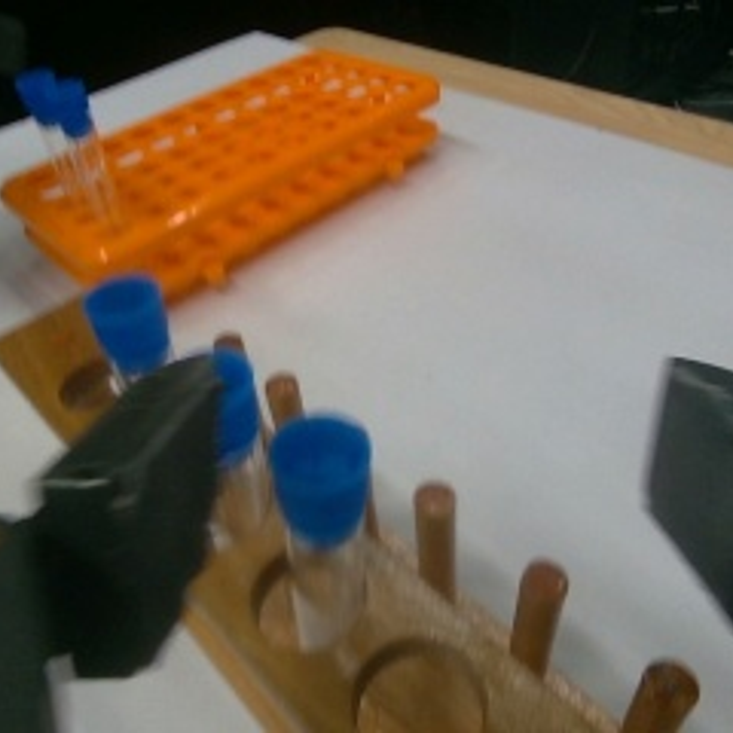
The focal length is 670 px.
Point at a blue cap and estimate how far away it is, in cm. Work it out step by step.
Position in the image: (322, 441)
Edges: (320, 416), (320, 545)
Size in pixels = 545 - 416 = 129 px
True size: about 2.1 cm
Distance from the camera = focal length * true size / size in pixels = 670 * 2.1 / 129 = 10.9 cm
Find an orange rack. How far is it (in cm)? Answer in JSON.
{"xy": [255, 157], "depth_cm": 36.5}
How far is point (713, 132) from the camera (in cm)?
46.4
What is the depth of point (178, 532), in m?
0.077
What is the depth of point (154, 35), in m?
1.122
